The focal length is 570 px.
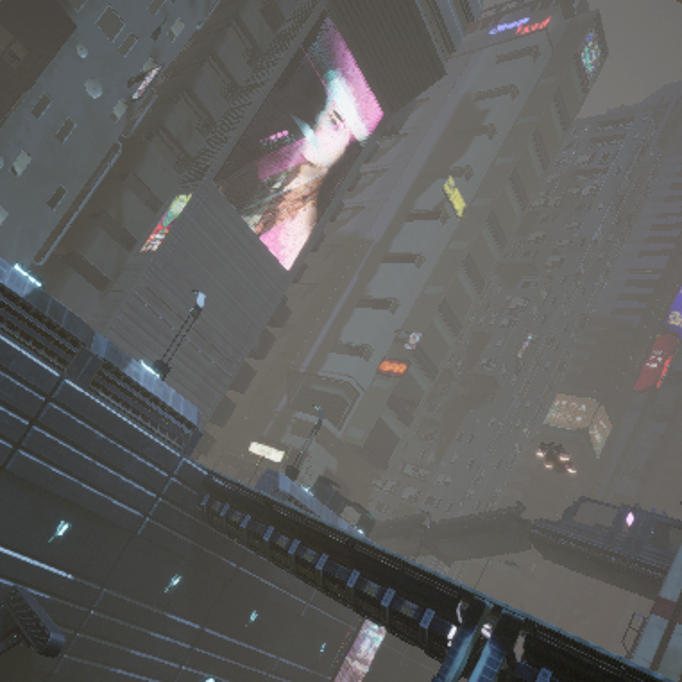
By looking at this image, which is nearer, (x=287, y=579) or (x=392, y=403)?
(x=287, y=579)

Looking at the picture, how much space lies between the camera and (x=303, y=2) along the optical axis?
4196cm

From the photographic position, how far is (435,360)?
215ft

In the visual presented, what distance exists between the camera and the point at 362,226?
74185mm

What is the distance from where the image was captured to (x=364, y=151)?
44639mm

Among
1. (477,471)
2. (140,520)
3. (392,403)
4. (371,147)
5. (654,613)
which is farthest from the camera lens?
(477,471)

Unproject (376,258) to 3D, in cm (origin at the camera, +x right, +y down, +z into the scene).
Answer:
(352, -879, 6893)

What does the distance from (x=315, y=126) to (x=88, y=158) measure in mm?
28424

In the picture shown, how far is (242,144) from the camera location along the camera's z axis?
198 feet

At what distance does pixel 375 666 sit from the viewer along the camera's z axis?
3456 centimetres

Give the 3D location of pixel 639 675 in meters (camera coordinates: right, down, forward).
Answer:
(6.79, 7.75, 13.31)

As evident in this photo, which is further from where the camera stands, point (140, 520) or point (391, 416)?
point (391, 416)

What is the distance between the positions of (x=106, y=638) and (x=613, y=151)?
9070 centimetres

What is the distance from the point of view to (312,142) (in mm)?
59145

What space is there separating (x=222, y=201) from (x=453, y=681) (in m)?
29.4

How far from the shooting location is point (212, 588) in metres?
24.1

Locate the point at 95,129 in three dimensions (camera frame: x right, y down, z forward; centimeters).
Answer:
(-1325, -1111, 3109)

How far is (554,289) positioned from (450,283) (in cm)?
2168

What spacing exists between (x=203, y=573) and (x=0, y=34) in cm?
3042

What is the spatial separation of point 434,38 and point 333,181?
35.7 feet

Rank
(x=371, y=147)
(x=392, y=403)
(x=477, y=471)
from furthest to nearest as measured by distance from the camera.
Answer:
(x=477, y=471) > (x=392, y=403) > (x=371, y=147)

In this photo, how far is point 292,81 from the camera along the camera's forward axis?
196ft
